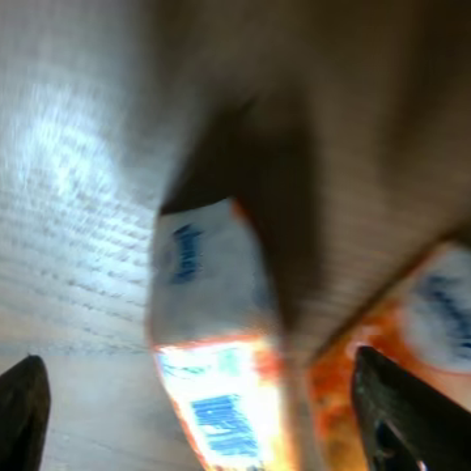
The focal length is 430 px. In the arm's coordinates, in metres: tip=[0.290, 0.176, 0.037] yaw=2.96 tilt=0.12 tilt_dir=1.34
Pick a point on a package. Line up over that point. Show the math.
Package: pixel (449, 322)
Going straight down, the gripper lands at: (190, 378)
Error right in the image ~ 0.071 m
Error up in the image ~ -0.002 m
Image right, in the arm's axes = (cos(yaw), sin(yaw)) = (cos(2.96), sin(2.96)) = (-0.984, 0.181)
Image up, in the arm's axes = (-sin(yaw), cos(yaw)) = (-0.181, -0.984)
Move = error right * image right + error up * image up = 0.071 * (-0.984, 0.181) + (-0.002) * (-0.181, -0.984) = (-0.070, 0.015) m
New position = tip + move = (0.290, 0.176) + (-0.070, 0.015) = (0.220, 0.191) m
Distance to move = sqrt((-0.070)**2 + 0.015**2) = 0.072 m
Lined up before the move (within 0.02 m)? 0.072 >= 0.02, so no
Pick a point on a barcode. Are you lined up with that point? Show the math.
Barcode: pixel (223, 420)
Going straight down, the gripper lands at: (190, 378)
Error right in the image ~ 0.008 m
Error up in the image ~ -0.015 m
Image right, in the arm's axes = (cos(yaw), sin(yaw)) = (cos(2.96), sin(2.96)) = (-0.984, 0.181)
Image up, in the arm's axes = (-sin(yaw), cos(yaw)) = (-0.181, -0.984)
Move = error right * image right + error up * image up = 0.008 * (-0.984, 0.181) + (-0.015) * (-0.181, -0.984) = (-0.005, 0.016) m
New position = tip + move = (0.290, 0.176) + (-0.005, 0.016) = (0.285, 0.192) m
Distance to move = sqrt((-0.005)**2 + 0.016**2) = 0.017 m
Lined up (within 0.02 m)? 0.017 < 0.02, so yes
